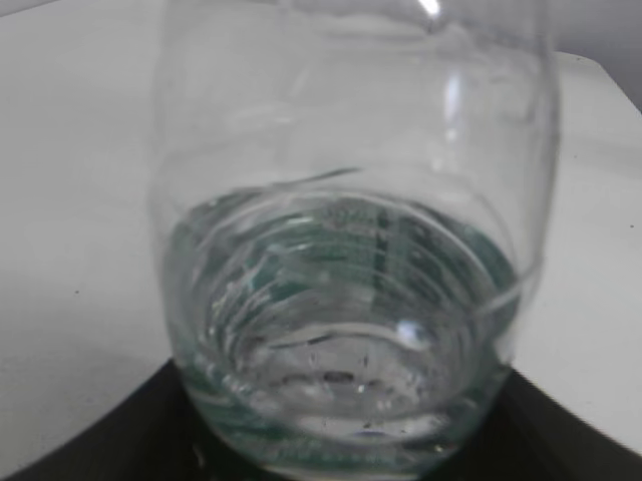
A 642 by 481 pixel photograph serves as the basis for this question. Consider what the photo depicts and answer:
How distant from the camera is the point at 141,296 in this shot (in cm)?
19.4

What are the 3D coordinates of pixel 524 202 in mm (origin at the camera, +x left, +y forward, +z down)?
(-113, 277, -12)

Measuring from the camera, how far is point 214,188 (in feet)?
0.850

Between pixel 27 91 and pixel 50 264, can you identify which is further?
pixel 27 91

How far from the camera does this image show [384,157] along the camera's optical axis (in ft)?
0.991

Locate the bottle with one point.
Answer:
(351,252)

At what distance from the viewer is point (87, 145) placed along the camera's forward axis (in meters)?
0.271

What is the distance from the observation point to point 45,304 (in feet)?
0.608

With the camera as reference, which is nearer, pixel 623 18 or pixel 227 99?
pixel 227 99

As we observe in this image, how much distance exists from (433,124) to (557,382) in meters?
0.199

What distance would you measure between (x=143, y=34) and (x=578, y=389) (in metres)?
0.388

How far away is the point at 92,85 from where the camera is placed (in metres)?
0.326

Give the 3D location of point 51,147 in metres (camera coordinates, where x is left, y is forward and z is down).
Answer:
(0.143, 0.265, -0.041)

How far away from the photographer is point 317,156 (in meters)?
0.297

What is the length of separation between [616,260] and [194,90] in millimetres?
271

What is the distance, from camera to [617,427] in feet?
0.566

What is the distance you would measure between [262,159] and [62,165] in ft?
0.339

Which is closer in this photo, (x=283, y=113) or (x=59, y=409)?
(x=59, y=409)
